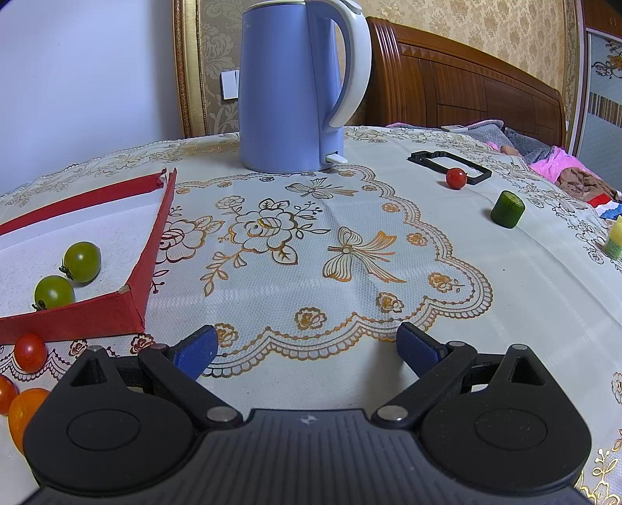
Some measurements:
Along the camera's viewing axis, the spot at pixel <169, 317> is 6.6in out.
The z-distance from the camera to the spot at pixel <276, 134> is 12.7in.
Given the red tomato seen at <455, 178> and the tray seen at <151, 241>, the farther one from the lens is the red tomato.
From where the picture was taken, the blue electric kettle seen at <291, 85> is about 11.4in away.
